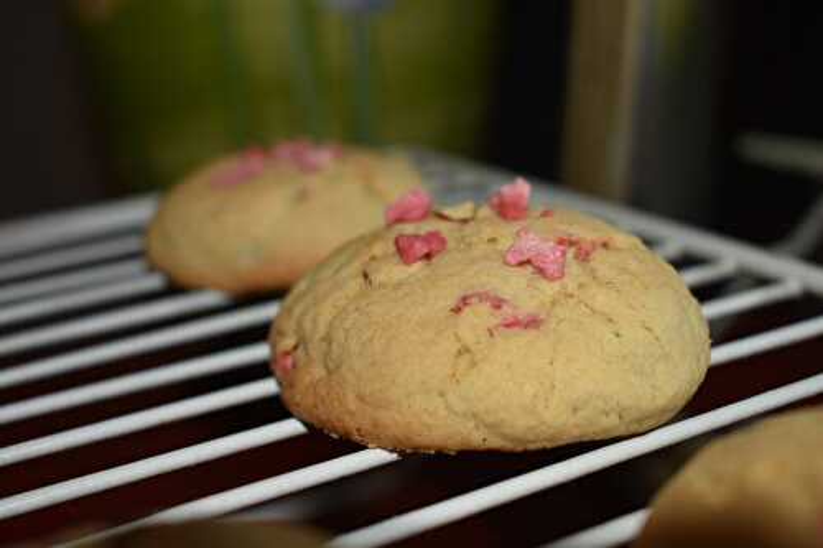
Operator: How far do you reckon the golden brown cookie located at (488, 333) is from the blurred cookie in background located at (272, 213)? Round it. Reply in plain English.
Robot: About 8 cm apart.
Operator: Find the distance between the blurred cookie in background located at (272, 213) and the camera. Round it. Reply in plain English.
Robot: Approximately 29 cm.
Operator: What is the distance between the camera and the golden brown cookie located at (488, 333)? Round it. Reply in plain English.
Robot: 23 cm or so.
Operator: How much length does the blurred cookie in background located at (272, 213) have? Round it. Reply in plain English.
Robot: 6 cm or so.
